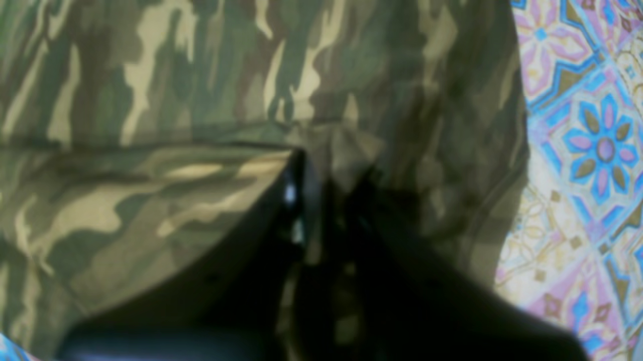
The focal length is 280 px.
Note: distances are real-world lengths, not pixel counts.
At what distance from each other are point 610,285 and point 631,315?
0.091ft

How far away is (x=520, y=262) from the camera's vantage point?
0.569 feet

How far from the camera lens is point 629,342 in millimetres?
187

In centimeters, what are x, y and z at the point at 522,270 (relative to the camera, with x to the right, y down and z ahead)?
(12.8, 5.7, 17.4)

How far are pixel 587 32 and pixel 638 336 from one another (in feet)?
0.696

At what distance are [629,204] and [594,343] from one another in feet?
0.323

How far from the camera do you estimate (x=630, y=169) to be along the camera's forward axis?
0.185 meters

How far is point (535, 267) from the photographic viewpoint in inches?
6.99

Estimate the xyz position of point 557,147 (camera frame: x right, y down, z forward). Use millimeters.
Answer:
(155, -22, 179)

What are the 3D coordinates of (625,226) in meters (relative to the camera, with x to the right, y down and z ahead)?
(0.210, 0.032, 0.186)

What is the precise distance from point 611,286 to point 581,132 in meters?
0.109

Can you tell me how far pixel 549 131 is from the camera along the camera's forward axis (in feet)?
0.585

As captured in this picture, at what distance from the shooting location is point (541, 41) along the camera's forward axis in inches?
6.85

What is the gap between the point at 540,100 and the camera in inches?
6.92

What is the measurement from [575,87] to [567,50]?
0.024 m

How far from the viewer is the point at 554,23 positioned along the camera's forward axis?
173mm

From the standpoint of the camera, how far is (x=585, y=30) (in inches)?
6.91
